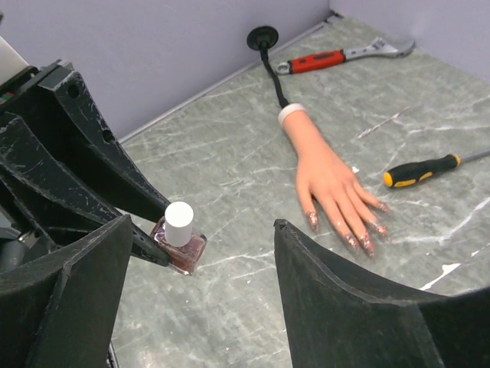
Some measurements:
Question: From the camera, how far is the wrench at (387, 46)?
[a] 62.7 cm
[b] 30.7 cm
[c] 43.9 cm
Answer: a

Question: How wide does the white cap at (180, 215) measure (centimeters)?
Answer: 1.5 cm

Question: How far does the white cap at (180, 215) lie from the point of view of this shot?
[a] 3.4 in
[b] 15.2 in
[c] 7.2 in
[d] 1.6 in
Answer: c

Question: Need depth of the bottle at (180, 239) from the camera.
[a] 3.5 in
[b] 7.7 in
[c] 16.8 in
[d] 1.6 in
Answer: b

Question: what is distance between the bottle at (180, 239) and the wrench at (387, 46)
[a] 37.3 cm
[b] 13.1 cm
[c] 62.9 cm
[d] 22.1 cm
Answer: c

